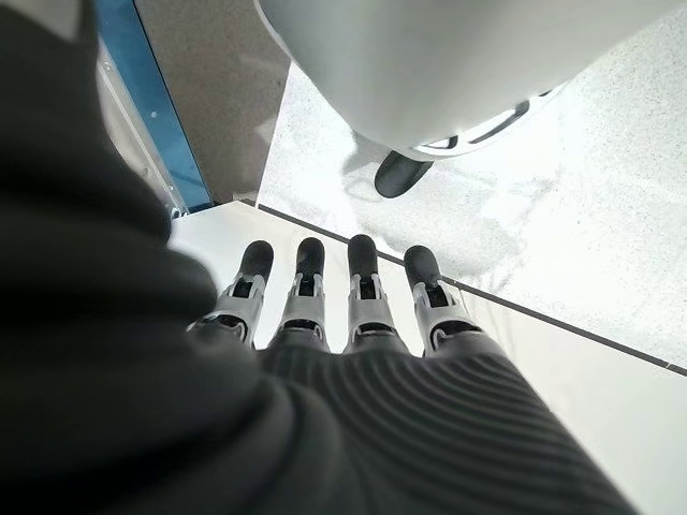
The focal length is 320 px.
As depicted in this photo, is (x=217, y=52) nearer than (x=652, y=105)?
No

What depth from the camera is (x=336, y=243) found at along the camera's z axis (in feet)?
1.862

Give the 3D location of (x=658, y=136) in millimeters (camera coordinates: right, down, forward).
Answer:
(506, -179, 454)

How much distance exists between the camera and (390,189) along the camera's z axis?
1.849 ft

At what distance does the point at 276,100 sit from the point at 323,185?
0.175 m

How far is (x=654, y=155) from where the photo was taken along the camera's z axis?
463mm

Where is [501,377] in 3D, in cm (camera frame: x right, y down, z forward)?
(4.1, 2.6, 7.0)

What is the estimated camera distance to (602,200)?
1.649 ft

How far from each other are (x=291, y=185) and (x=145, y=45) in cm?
37.2

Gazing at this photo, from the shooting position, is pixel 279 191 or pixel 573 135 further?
pixel 279 191

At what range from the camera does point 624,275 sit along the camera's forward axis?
527mm

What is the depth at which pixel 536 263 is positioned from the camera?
0.563 meters

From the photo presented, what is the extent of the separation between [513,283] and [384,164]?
322mm

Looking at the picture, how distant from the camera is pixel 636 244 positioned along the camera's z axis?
50.8cm

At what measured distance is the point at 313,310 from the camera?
4.32 inches

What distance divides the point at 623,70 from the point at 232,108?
62.4cm

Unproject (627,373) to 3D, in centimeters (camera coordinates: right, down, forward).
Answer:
(42.0, 15.6, 42.0)

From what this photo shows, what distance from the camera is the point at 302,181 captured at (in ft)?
2.102

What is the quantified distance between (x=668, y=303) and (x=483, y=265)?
297 millimetres

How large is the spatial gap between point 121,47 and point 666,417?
2.245 feet
